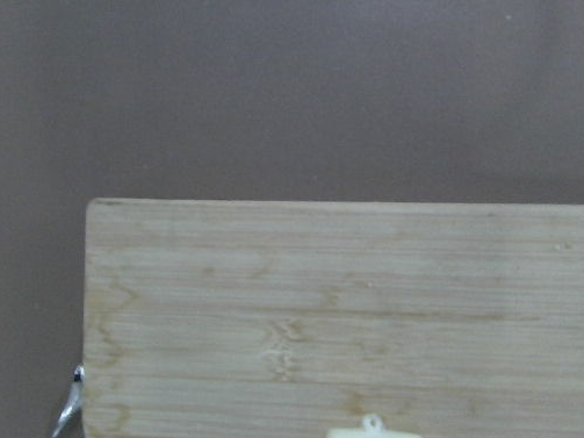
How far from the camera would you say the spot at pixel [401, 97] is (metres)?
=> 0.206 meters
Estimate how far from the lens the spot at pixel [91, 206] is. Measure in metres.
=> 0.193 meters
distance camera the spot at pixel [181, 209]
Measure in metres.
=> 0.191 meters
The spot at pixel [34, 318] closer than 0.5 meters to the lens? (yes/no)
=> yes
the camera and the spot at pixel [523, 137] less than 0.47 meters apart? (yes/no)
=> yes
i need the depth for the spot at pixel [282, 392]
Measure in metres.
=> 0.189 meters
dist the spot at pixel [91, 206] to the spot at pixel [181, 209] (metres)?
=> 0.033 meters
